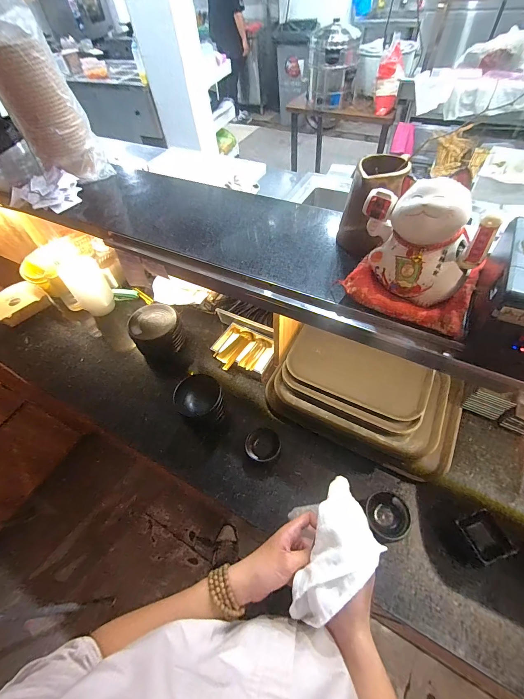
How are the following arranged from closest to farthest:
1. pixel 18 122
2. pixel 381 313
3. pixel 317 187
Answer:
pixel 381 313 → pixel 18 122 → pixel 317 187

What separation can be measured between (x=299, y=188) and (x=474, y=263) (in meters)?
1.09

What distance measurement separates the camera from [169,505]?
1.44 metres

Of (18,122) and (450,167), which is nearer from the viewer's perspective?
(18,122)

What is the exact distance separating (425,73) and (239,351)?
2.20 m

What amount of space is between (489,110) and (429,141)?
322 mm

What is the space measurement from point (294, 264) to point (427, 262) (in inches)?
9.64

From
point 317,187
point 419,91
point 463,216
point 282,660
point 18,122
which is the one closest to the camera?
point 282,660

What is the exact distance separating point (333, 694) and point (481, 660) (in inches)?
15.04

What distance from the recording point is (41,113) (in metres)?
0.73

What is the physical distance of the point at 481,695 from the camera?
3.238ft

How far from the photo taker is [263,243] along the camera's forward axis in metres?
0.65

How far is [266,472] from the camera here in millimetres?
687

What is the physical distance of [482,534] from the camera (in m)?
0.53

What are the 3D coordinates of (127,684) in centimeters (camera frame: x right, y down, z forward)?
(-10.8, 26.9, 24.1)

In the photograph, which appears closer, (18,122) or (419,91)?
(18,122)

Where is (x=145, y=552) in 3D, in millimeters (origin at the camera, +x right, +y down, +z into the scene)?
(-523, 911, 1345)

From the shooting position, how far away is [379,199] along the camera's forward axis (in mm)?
465

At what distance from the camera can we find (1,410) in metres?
1.27

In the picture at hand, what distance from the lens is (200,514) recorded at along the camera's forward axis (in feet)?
4.58

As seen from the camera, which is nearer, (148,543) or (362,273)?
(362,273)

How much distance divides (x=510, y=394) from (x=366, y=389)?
0.30 m

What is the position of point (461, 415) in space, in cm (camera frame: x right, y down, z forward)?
(48.0, 15.9, 72.3)
